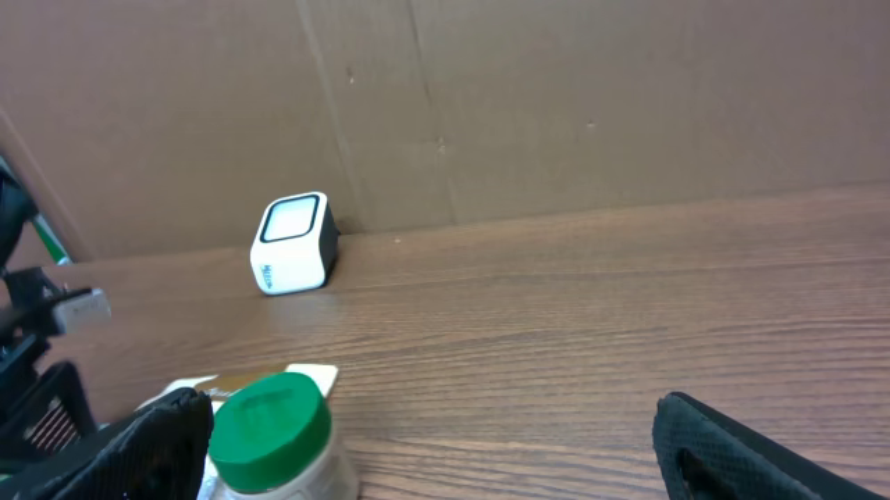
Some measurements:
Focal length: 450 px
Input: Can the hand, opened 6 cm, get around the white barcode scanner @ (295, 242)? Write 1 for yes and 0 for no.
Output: 0
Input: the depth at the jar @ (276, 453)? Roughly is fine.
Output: Looks like 24 cm.
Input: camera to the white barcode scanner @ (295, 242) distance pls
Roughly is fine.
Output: About 55 cm from the camera.
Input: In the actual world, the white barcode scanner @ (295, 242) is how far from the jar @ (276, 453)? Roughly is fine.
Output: Estimated: 35 cm.
